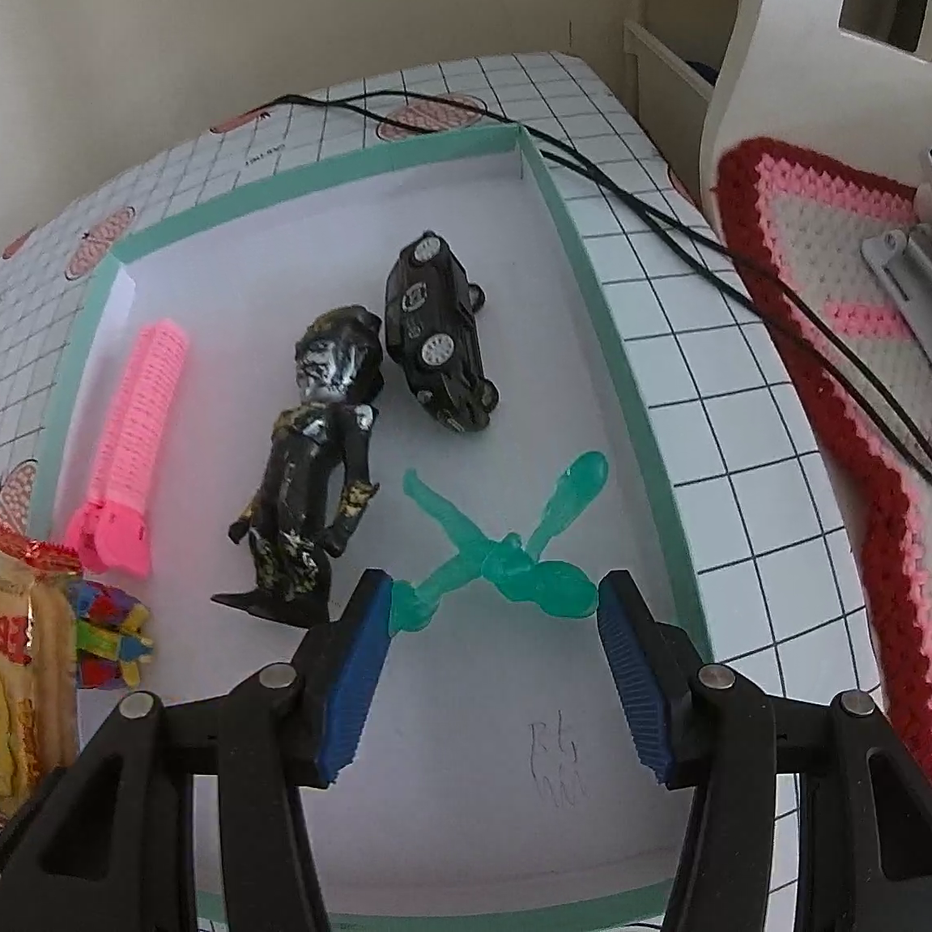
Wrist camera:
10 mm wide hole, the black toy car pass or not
no

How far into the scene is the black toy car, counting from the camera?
145 mm

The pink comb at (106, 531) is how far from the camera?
132 mm

